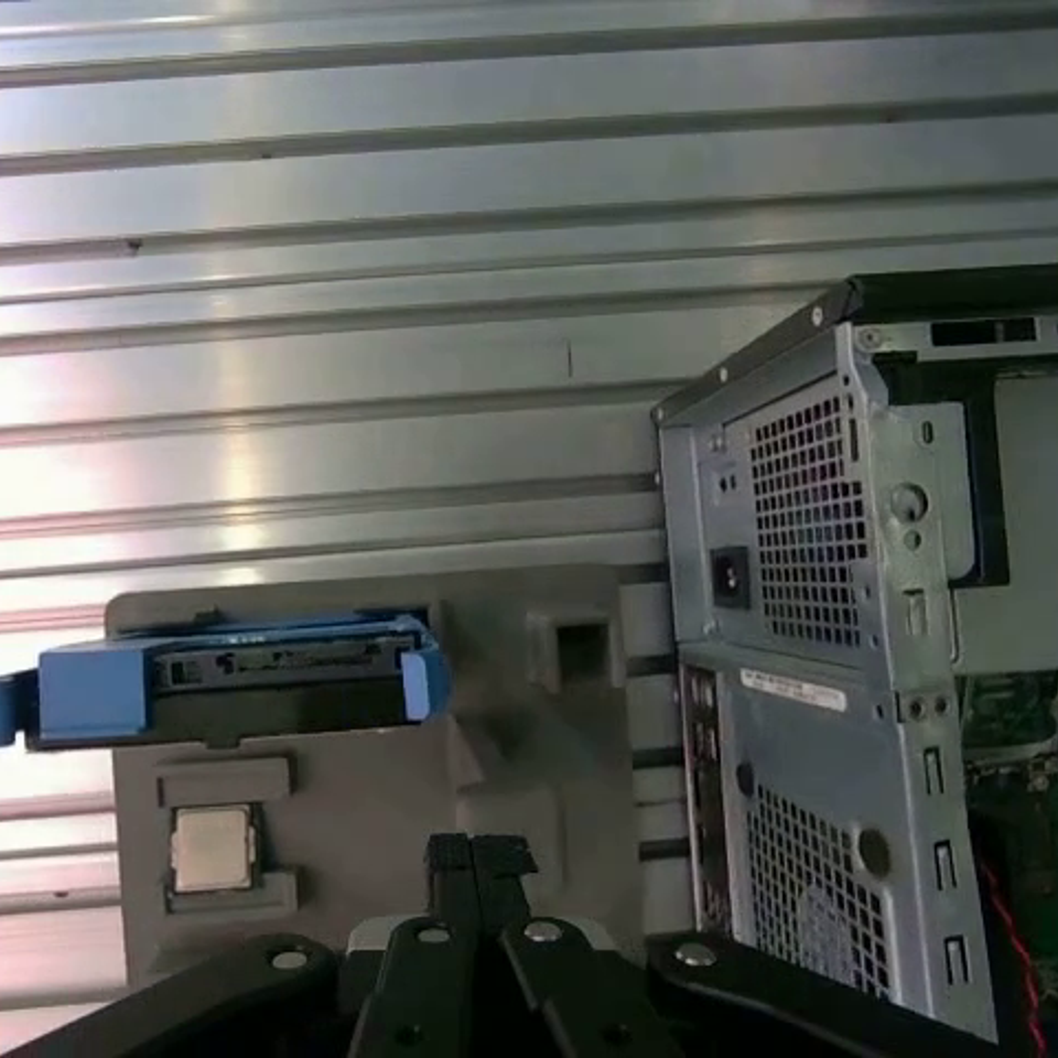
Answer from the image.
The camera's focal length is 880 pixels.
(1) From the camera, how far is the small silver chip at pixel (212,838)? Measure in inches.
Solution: 14.0 inches
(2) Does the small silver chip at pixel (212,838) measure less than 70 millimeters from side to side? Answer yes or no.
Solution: yes
